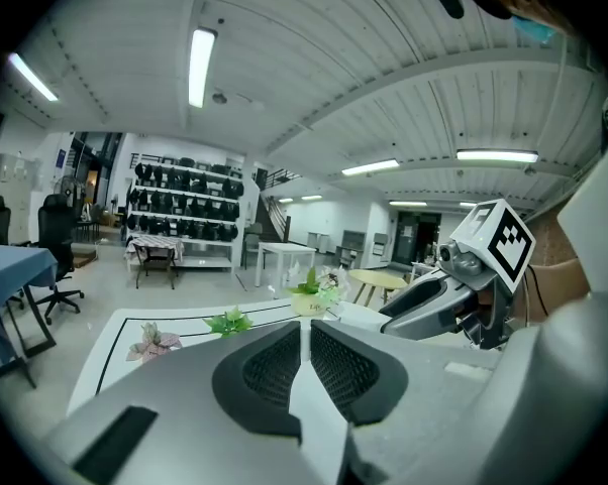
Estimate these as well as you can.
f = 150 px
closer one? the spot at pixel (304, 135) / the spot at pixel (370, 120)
the spot at pixel (370, 120)
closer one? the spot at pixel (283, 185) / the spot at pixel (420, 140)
the spot at pixel (420, 140)
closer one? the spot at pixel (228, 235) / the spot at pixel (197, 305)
the spot at pixel (197, 305)
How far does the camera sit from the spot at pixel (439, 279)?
around 0.15 m
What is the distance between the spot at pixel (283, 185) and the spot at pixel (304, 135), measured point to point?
around 2.85 m
